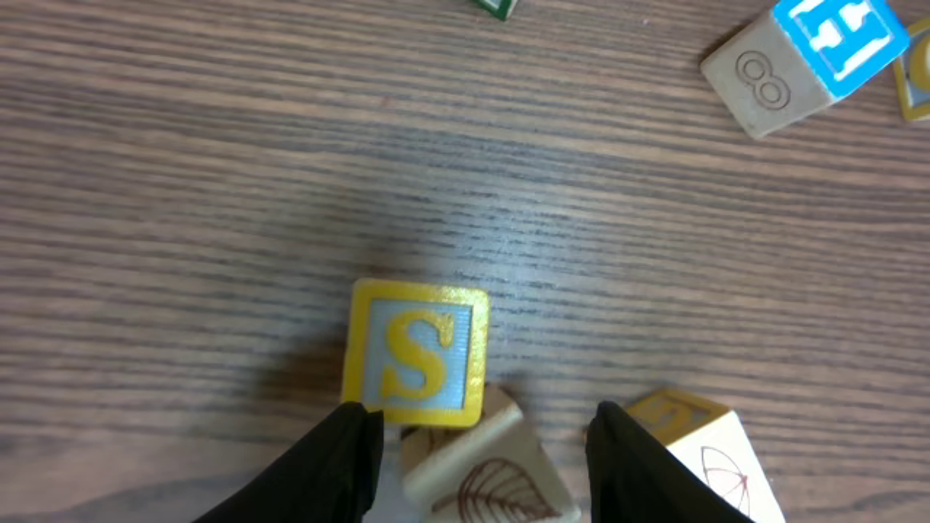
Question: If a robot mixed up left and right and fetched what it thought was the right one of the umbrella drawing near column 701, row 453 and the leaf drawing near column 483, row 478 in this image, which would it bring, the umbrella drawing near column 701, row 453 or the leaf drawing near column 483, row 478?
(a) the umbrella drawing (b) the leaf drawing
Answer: b

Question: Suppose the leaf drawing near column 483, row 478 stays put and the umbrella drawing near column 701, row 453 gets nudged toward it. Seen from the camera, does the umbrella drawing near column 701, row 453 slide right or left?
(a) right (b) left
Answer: b

